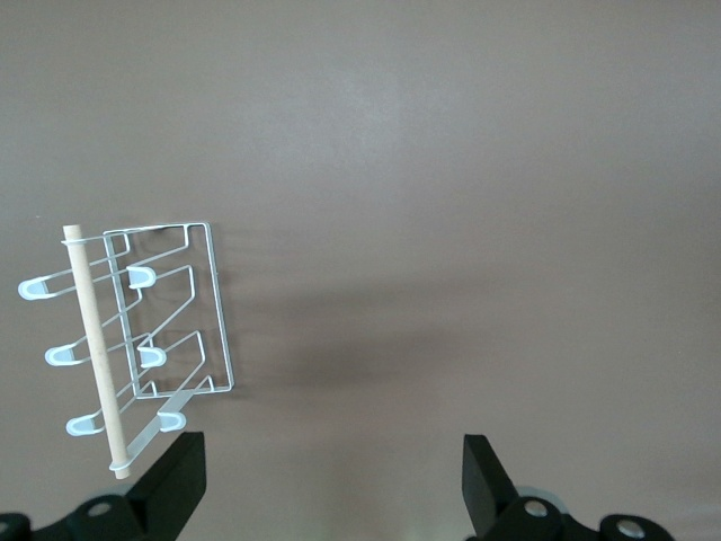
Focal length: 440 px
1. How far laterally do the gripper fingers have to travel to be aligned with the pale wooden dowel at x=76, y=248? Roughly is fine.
left 10 inches
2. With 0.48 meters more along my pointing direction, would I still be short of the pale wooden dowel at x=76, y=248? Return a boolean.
false
